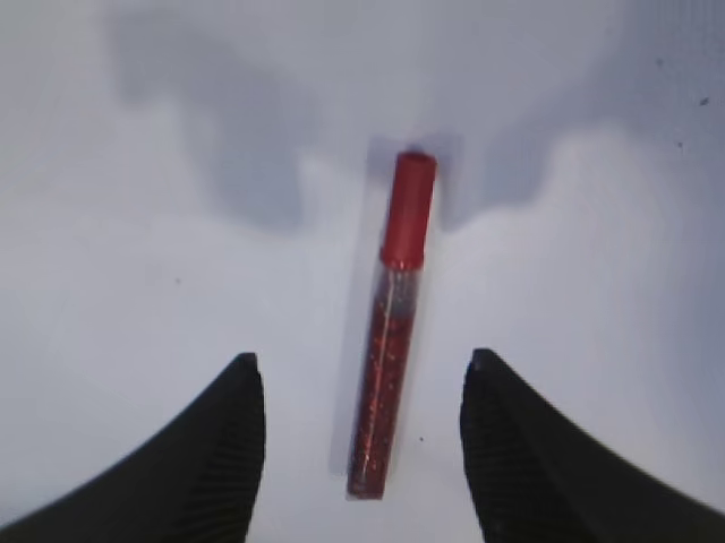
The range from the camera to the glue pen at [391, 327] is 17.5 centimeters.
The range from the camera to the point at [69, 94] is 17.4 centimeters.
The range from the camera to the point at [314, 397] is 20.8 centimeters.
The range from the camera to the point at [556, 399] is 19.3 centimeters.
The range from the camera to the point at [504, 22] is 14.8 centimeters.
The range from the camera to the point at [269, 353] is 20.3 centimeters.
